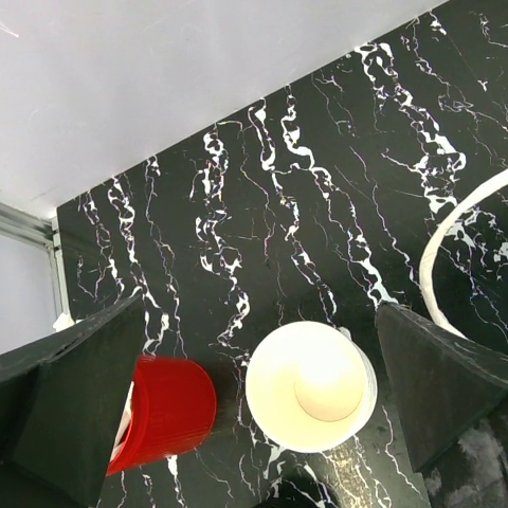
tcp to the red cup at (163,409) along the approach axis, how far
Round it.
5 cm
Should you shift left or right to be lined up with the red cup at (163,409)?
left
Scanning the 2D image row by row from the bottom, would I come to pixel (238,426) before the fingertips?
yes
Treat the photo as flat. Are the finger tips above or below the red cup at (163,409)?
above
